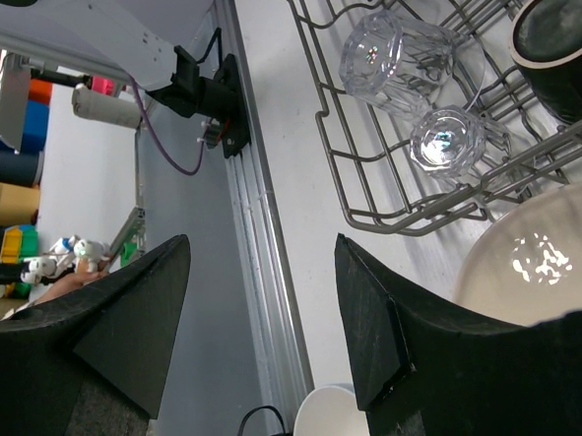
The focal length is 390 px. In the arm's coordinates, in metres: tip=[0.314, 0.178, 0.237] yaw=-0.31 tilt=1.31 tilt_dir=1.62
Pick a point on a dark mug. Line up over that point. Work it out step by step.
Dark mug: at (546, 41)
Where the gripper would land: (516, 270)
Error right in the picture ≈ 0.066 m
Error up in the picture ≈ 0.113 m
Picture right, in the arm's axes = (cos(yaw), sin(yaw)) = (cos(-0.31), sin(-0.31)) = (0.952, -0.305)
Picture up, in the arm's axes = (-sin(yaw), cos(yaw)) = (0.305, 0.952)
Move = error right * picture right + error up * picture up = 0.066 * (0.952, -0.305) + 0.113 * (0.305, 0.952) = (0.097, 0.087) m
Goal = tip + move = (0.314, 0.178) + (0.097, 0.087) = (0.411, 0.265) m
Length of the move = sqrt(0.097^2 + 0.087^2) = 0.130 m
Already lined up (within 0.02 m)? 0.130 >= 0.02, so no
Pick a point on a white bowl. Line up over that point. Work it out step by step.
White bowl: at (329, 411)
Where the gripper would land: (516, 270)
Error right in the picture ≈ -0.161 m
Error up in the picture ≈ -0.120 m
Picture right, in the arm's axes = (cos(yaw), sin(yaw)) = (cos(-0.31), sin(-0.31)) = (0.952, -0.305)
Picture up, in the arm's axes = (-sin(yaw), cos(yaw)) = (0.305, 0.952)
Move = error right * picture right + error up * picture up = -0.161 * (0.952, -0.305) + (-0.120) * (0.305, 0.952) = (-0.190, -0.065) m
Goal = tip + move = (0.314, 0.178) + (-0.190, -0.065) = (0.124, 0.113) m
Length of the move = sqrt((-0.190)^2 + (-0.065)^2) = 0.201 m
Already lined up (within 0.02 m)? 0.201 >= 0.02, so no
